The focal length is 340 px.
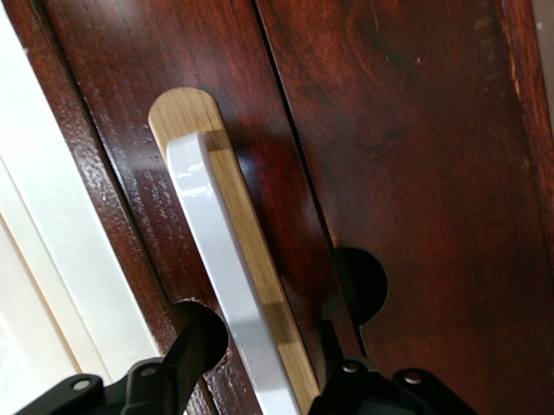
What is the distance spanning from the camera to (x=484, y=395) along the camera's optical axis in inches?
6.97

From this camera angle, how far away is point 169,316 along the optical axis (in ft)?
0.534

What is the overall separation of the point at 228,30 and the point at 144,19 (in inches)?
1.36

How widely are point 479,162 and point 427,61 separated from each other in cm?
5.1

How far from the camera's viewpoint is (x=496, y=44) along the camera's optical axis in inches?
5.60

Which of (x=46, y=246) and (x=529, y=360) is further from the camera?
(x=529, y=360)

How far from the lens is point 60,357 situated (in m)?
0.165

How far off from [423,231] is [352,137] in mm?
56

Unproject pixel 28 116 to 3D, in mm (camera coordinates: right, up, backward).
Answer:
(-106, 41, -141)

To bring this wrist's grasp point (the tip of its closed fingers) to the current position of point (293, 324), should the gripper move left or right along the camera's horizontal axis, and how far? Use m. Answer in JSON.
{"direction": "right", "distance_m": 0.019}

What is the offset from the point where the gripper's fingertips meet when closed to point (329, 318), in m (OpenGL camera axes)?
(0.036, 0.000, -0.001)

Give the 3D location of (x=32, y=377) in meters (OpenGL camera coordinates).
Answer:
(-0.123, -0.082, -0.167)

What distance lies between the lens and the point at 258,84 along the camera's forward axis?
5.59 inches

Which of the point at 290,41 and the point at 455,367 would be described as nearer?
the point at 290,41

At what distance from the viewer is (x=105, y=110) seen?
142mm

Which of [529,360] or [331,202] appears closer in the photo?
[331,202]

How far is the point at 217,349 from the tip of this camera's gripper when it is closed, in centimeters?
2.6

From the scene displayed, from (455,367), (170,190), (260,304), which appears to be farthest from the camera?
(455,367)

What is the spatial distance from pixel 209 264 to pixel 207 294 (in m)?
0.044

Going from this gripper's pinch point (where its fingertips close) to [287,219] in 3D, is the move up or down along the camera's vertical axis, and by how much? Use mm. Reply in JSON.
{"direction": "up", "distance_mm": 49}

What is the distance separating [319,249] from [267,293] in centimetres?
3.1

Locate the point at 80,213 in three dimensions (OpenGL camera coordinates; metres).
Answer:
(-0.090, -0.001, -0.151)

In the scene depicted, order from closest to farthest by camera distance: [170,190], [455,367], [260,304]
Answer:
[260,304] < [170,190] < [455,367]

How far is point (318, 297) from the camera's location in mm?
162

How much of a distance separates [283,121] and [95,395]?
0.393 feet

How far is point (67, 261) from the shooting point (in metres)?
0.155

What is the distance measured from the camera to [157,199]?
0.495ft
